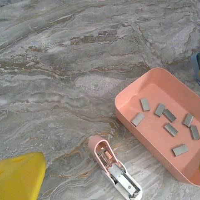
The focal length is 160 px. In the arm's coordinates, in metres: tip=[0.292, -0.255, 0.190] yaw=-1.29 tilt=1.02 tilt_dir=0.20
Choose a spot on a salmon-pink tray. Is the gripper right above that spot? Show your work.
Salmon-pink tray: pixel (126, 108)
Where the gripper would land: (105, 187)
Error right in the image ≈ 0.031 m
Error up in the image ≈ 0.132 m
Image right, in the arm's axes = (cos(yaw), sin(yaw)) = (cos(-1.29), sin(-1.29)) = (0.277, -0.961)
Image up, in the arm's axes = (-sin(yaw), cos(yaw)) = (0.961, 0.277)
Move = error right * image right + error up * image up = 0.031 * (0.277, -0.961) + 0.132 * (0.961, 0.277) = (0.135, 0.007) m
Target = tip + move = (0.292, -0.255) + (0.135, 0.007) = (0.427, -0.248) m
Distance to move = sqrt(0.135^2 + 0.007^2) = 0.135 m
Lined up (within 0.02 m)? 0.135 >= 0.02, so no
